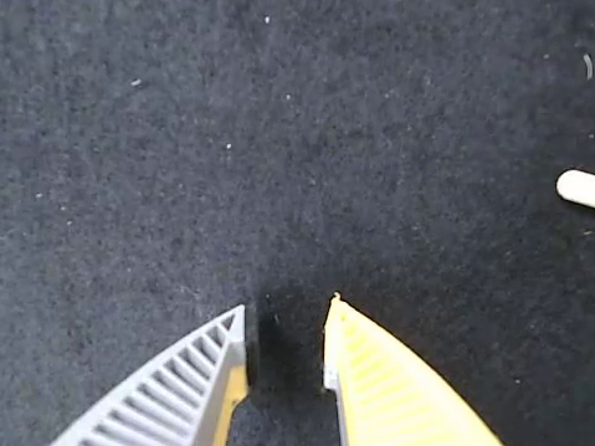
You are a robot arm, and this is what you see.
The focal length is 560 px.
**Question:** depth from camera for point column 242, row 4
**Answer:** 4.7in.

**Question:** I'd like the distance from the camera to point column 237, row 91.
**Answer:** 4.8in.

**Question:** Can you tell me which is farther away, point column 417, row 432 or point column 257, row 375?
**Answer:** Point column 257, row 375.

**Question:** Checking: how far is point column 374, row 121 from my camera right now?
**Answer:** 4.7in.

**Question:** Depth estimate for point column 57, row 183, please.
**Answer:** 5.0in.

